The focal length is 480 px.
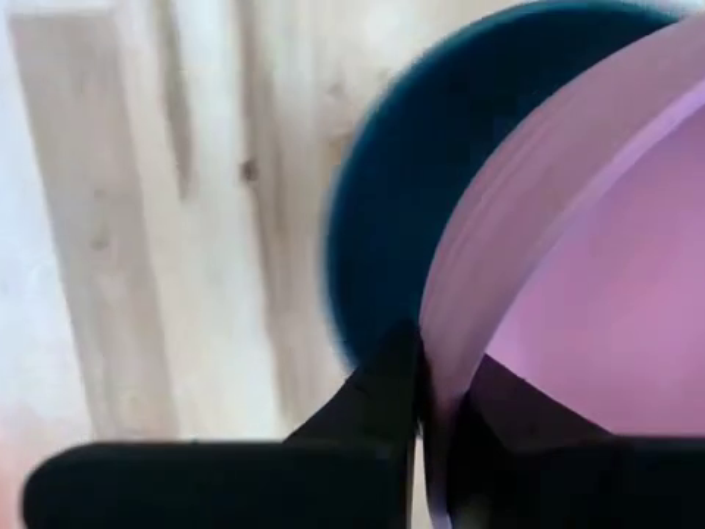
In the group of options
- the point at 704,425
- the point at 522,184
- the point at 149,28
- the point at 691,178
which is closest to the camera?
the point at 522,184

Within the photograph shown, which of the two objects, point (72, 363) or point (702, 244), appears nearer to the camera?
point (702, 244)

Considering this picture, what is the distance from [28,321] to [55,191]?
0.233ft

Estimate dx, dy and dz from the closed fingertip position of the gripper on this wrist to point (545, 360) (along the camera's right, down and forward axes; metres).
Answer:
(0.035, 0.006, 0.015)

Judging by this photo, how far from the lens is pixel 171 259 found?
0.24 meters

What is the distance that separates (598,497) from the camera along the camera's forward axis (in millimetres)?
38

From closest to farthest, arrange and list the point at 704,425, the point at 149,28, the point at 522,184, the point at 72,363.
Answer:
the point at 522,184 < the point at 704,425 < the point at 149,28 < the point at 72,363

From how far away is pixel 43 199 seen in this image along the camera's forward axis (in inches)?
9.37

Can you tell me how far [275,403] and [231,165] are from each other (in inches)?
4.95

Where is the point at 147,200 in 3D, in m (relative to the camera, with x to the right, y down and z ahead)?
(-0.099, -0.031, 0.236)

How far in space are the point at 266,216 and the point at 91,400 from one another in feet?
0.46

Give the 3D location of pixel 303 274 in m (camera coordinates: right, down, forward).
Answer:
(-0.025, 0.005, 0.243)

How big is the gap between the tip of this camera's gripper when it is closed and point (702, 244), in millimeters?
77

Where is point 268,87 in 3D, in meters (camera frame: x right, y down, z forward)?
(-0.039, -0.083, 0.226)

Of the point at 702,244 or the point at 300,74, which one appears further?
the point at 300,74

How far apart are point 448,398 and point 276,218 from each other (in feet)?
0.57

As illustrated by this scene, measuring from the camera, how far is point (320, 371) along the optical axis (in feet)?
0.83

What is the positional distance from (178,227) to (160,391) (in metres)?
0.09

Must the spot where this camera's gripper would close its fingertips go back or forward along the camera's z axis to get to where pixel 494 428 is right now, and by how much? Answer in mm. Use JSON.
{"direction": "back", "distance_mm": 47}

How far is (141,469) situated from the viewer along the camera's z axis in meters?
0.04

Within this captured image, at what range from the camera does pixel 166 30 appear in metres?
0.22

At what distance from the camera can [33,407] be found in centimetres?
26.3

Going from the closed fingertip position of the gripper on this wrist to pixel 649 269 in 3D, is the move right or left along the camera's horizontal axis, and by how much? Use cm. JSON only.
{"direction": "right", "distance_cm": 6.0}

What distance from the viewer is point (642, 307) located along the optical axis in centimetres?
12.2

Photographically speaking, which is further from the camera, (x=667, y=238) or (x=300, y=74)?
(x=300, y=74)

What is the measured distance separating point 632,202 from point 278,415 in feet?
0.68

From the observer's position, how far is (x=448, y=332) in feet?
0.27
